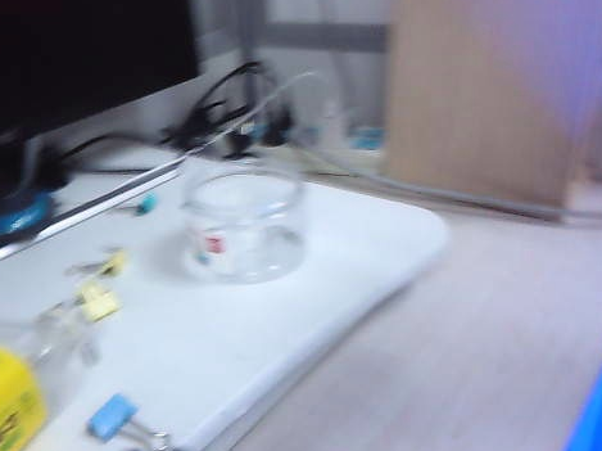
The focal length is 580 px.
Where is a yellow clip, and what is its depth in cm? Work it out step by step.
Pixel: (98, 301)
Opposite edges: (81, 306), (111, 291)
Span in the image = sqrt((111 - 81)**2 + (306 - 291)**2) = 34 px
Real span ~ 2.5 cm
Distance = focal length * real span / span in the image = 580 * 2.5 / 34 = 42.6 cm
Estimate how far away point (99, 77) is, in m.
0.630
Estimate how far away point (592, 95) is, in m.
0.540
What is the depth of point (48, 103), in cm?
59.5
